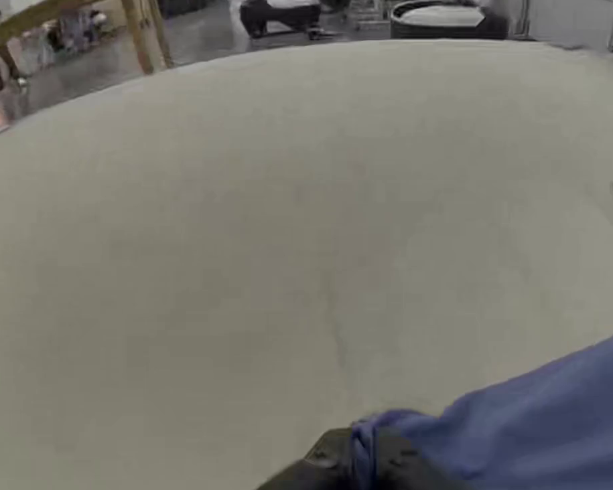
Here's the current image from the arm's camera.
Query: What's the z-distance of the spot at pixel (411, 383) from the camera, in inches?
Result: 5.7 in
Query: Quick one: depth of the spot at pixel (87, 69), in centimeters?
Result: 395.5 cm
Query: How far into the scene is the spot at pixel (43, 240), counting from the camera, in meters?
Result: 0.265 m
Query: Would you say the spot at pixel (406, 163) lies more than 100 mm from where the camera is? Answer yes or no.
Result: yes
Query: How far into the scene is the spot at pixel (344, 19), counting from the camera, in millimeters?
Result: 3405 mm
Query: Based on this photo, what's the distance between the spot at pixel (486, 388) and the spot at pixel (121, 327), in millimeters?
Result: 179 mm
